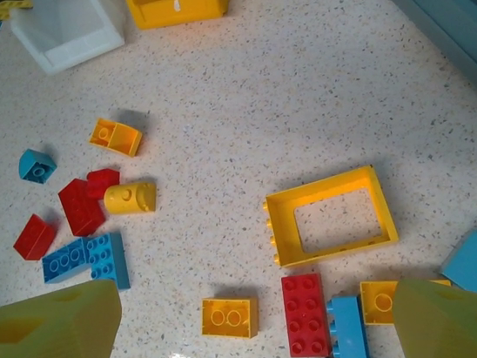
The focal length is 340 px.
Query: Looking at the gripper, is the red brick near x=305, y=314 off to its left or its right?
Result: Right
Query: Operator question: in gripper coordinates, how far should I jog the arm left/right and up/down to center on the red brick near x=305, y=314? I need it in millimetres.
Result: Right: 44 millimetres, then down: 159 millimetres
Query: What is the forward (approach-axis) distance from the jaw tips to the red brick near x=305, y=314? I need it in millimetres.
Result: Roughly 130 millimetres
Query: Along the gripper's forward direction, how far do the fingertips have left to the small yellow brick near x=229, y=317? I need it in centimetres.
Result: Roughly 14.4 centimetres
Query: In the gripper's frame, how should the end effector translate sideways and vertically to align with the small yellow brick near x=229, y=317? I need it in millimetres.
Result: Left: 21 millimetres, then down: 179 millimetres
